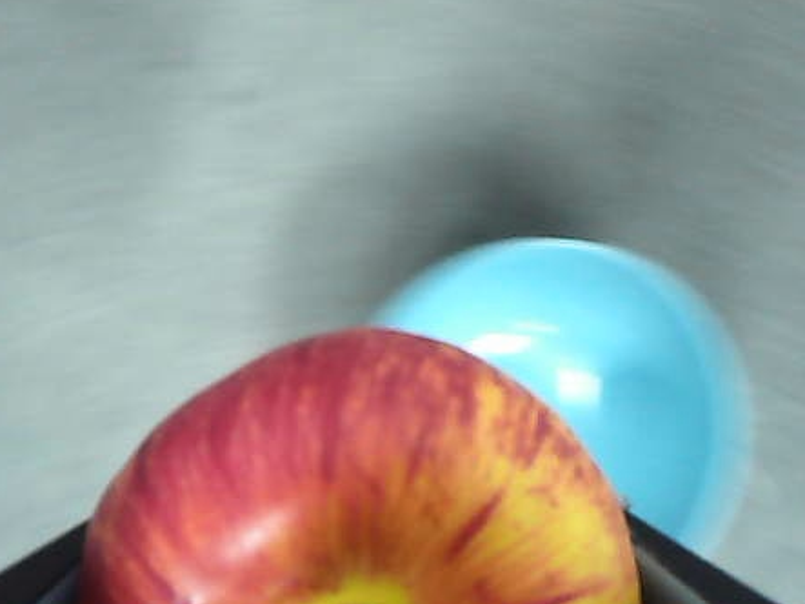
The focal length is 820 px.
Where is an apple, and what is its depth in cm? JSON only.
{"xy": [362, 541], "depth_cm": 8.9}
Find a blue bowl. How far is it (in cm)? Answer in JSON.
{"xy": [587, 322], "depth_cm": 27.9}
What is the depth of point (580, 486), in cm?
9.5
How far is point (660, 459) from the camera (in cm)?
27.3
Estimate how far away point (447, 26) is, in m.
0.29
